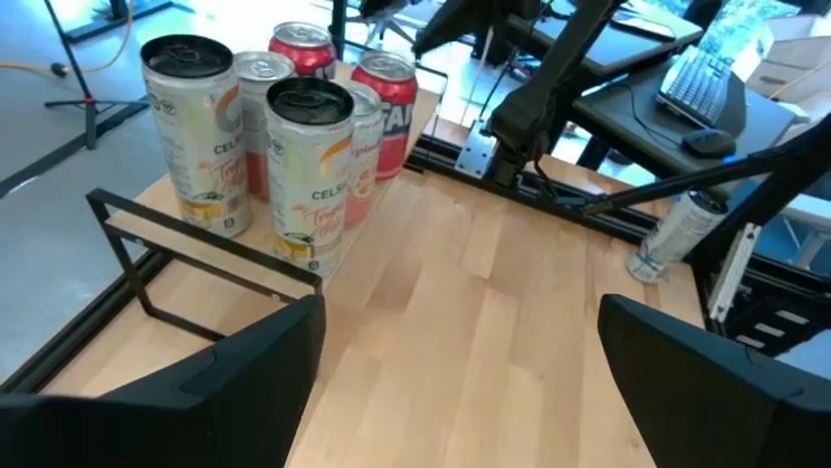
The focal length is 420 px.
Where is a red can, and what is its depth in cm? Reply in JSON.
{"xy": [384, 70], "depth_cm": 37.8}
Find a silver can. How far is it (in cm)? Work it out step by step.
Position in the image: (696, 215)
Edge pixels: (633, 275), (712, 197)
Size in the image = √((712 − 633)² + (275 − 197)²) = 111 px
Real size ≈ 15.7 cm
Distance from the camera = focal length × real size / size in the image = 420 × 15.7 / 111 = 59.4 cm
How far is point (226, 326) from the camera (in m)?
0.47
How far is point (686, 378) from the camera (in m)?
0.07
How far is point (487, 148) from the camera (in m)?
0.78
